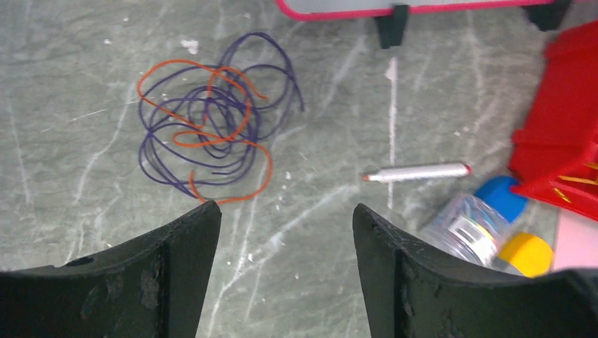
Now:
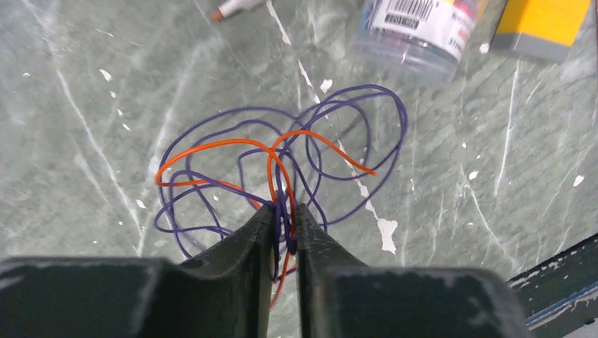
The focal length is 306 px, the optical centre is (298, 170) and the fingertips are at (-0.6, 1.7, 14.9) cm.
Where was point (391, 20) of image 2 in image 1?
[459, 232]
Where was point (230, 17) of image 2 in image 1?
[370, 181]
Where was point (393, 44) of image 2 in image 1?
[452, 241]
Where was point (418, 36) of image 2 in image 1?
[470, 246]
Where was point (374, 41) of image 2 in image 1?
[441, 234]
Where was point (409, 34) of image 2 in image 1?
[465, 243]
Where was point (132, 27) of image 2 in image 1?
[318, 160]
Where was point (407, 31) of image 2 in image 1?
[465, 241]
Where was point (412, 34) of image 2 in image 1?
[467, 244]
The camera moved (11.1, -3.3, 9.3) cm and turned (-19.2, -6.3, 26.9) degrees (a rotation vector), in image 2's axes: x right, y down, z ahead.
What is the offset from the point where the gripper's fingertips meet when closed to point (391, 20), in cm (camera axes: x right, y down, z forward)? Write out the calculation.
In image 1: (459, 232)
Lens distortion: small
Without the rotation = (459, 232) rotated by (19.2, 6.3, -26.9) degrees = (497, 36)
Disparity in x = 497 - 391 = 106 px
Pixels from centre = 497 - 298 = 199 px
Depth = (focal length * move right - pixels from centre * move ahead) / disparity = (306 * 11.1 - 199 * 9.3) / 106 = (3396.6 - 1850.7) / 106 = 1545.9 / 106 = 14.6 cm
Right of the camera ≈ 4.5 cm
Down from the camera ≈ -7.3 cm
Offset = (right, down, depth) - fingertips = (4.5, -7.3, 14.6) - (-0.6, 1.7, 14.9) = (5.1, -9.0, -0.3) cm
Would the fingertips close on that exact spot? no
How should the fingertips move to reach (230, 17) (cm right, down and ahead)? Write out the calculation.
In image 1: (370, 181)
Lens distortion: small
Without the rotation = (370, 181) rotated by (19.2, 6.3, -26.9) degrees = (383, 31)
Disparity in x = 383 - 230 = 153 px
Pixels from centre = 383 - 298 = 85 px
Depth = (focal length * move right - pixels from centre * move ahead) / disparity = (306 * 11.1 - 85 * 9.3) / 153 = (3396.6 - 790.5) / 153 = 2606.1 / 153 = 17.0 cm
Right of the camera = (x - centre x) * depth / focal length = (230 - 298) * 17.0 / 306 = -3.8 cm
Down from the camera = (y - centre y) * depth / focal length = (17 - 170) * 17.0 / 306 = -8.5 cm
Offset = (right, down, depth) - fingertips = (-3.8, -8.5, 17.0) - (-0.6, 1.7, 14.9) = (-3.2, -10.2, 2.1) cm
Would the fingertips close on that exact spot? no
